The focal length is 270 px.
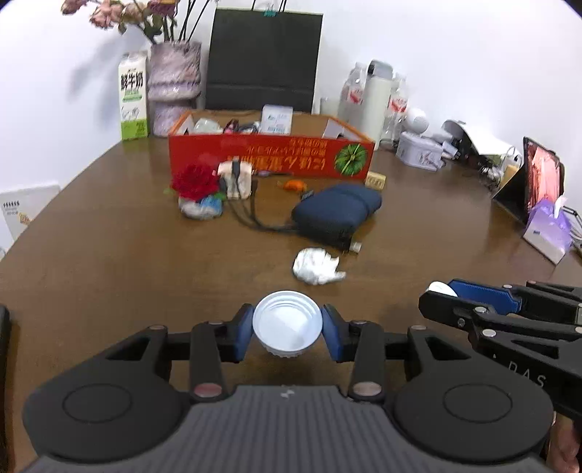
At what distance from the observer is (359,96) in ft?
2.09

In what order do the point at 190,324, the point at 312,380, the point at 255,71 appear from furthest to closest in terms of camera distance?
the point at 255,71 > the point at 190,324 > the point at 312,380

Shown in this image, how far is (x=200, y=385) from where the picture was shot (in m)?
0.06

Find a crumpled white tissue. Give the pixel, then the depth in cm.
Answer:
(316, 265), 23.3 cm

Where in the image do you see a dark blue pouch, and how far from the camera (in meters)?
(336,213), 0.277 meters

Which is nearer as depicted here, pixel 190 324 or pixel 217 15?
pixel 190 324

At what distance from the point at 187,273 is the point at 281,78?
1.709 ft

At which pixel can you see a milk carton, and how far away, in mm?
(134, 96), 518 mm

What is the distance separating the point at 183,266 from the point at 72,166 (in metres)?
0.81

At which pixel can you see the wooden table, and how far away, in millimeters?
(108, 262), 229 millimeters

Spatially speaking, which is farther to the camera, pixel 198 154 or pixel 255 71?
pixel 255 71

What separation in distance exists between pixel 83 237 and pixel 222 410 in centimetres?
30.8

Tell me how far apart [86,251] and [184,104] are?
0.47 metres

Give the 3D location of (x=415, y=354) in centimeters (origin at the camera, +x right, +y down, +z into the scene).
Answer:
(4.2, 3.7, 7.7)

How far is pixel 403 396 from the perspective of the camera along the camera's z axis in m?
0.05

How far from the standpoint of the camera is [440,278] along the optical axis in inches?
10.34

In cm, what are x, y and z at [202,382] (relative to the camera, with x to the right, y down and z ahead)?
(-2.3, 3.6, 6.2)

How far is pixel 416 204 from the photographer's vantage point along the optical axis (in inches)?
16.08

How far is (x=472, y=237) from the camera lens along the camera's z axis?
0.35 m

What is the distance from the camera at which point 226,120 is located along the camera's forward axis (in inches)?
21.56

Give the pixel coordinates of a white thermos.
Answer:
[376, 99]

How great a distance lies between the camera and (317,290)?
234 millimetres

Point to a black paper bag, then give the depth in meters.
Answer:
[263, 60], 0.520 meters
